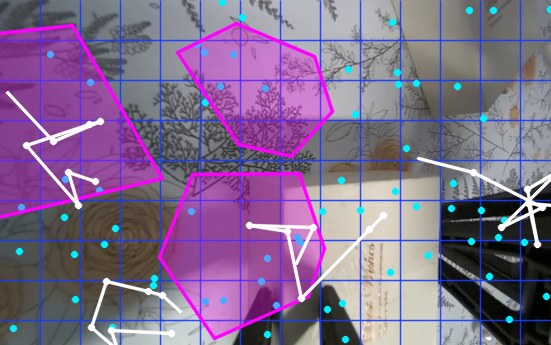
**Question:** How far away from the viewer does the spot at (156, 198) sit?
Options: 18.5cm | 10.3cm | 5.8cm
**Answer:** 10.3cm

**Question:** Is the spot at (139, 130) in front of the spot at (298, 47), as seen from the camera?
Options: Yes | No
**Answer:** Yes

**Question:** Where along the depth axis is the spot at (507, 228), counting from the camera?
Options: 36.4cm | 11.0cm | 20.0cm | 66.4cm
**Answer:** 11.0cm

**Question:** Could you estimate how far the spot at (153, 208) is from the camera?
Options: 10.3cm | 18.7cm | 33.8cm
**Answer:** 10.3cm

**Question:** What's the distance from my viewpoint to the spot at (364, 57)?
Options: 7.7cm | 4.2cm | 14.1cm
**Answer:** 14.1cm

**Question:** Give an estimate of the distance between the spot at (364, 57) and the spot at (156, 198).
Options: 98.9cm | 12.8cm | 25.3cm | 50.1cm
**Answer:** 12.8cm

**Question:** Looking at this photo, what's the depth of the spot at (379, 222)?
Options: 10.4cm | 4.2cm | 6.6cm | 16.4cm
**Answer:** 10.4cm

